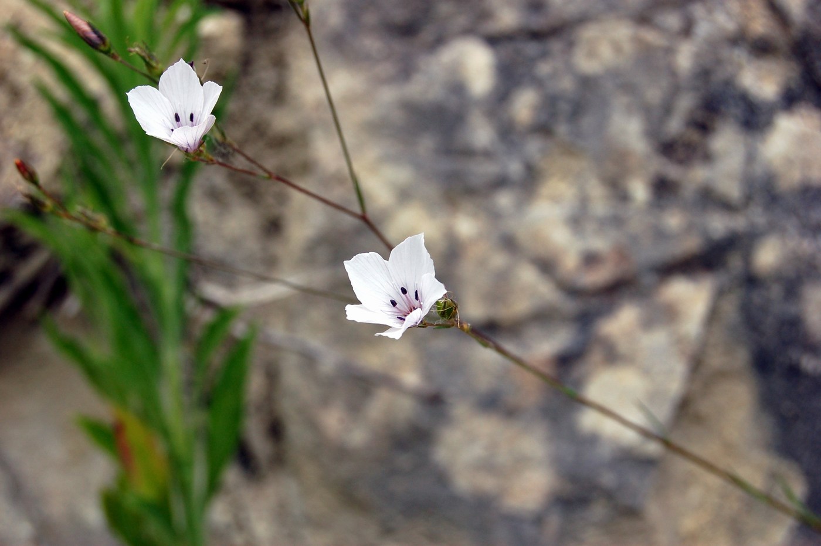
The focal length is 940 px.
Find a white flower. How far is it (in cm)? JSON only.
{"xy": [394, 287], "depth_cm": 19.8}
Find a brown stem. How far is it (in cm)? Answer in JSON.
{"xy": [186, 255], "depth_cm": 20.8}
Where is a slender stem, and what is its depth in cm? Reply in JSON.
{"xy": [333, 109], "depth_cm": 20.3}
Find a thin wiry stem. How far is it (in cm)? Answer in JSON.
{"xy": [289, 184], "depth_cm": 20.2}
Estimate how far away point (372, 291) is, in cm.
19.7
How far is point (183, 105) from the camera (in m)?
0.198
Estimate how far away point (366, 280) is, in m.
0.198
